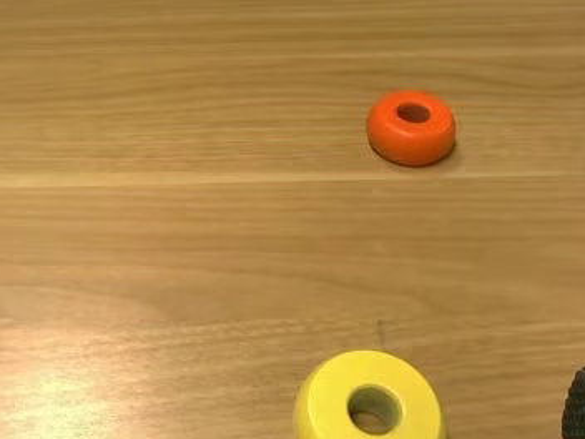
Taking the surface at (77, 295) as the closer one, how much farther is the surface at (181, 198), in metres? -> Estimated 0.04m.
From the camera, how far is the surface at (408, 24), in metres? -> 0.42m, roughly.
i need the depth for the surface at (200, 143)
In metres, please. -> Depth: 0.33m.
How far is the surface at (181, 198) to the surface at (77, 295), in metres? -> It's about 0.07m.
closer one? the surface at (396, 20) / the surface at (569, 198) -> The surface at (569, 198) is in front.
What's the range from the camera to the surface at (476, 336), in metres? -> Depth: 0.26m.
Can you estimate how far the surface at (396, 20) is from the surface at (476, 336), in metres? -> I get 0.24m.
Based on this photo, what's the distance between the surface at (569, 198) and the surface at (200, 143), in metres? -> approx 0.18m
